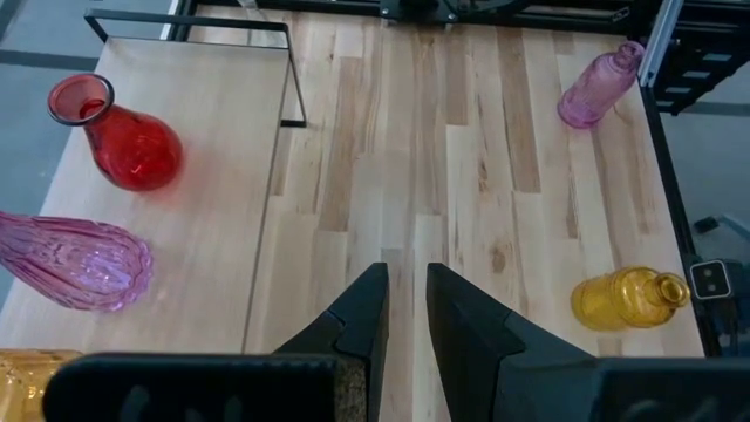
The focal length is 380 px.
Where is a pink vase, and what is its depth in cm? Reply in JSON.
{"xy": [76, 258], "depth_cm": 26.2}
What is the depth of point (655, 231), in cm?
52.0
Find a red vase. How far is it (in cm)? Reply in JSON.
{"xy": [136, 148], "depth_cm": 31.0}
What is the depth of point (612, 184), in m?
0.54
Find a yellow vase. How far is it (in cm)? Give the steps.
Pixel: (631, 298)
Opposite edges: (572, 303), (690, 293)
Apparent span = √((690 − 572)² + (303 − 293)²) = 118 px
Physical span ≈ 13.0 cm
Distance = focal length × physical span ÷ apparent span = 380 × 13.0 ÷ 118 = 41.9 cm
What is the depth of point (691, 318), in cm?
47.9
